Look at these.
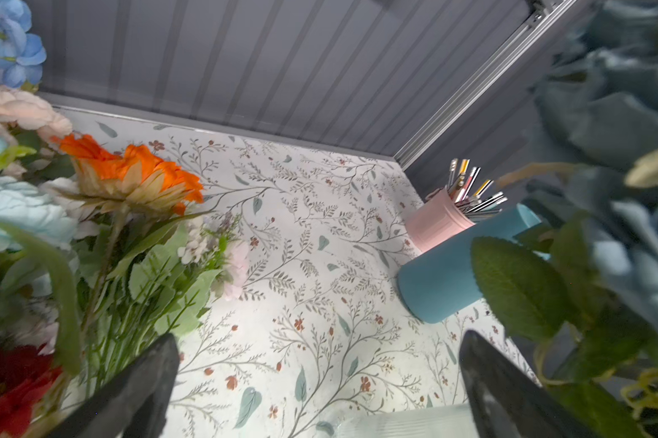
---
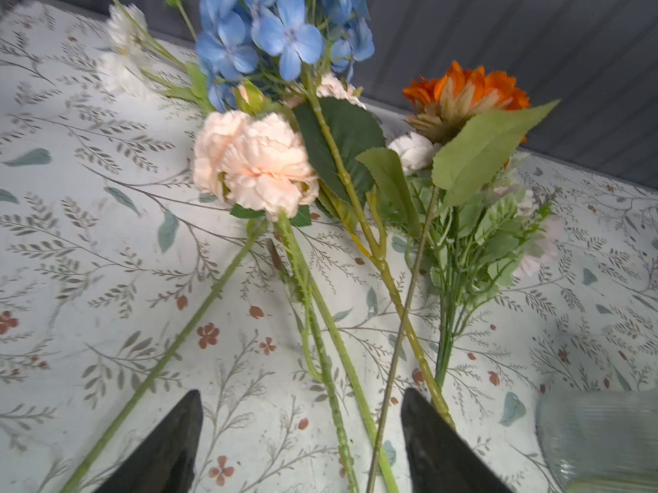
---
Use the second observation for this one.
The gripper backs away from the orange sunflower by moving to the left.
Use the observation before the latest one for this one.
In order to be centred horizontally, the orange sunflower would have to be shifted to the right.
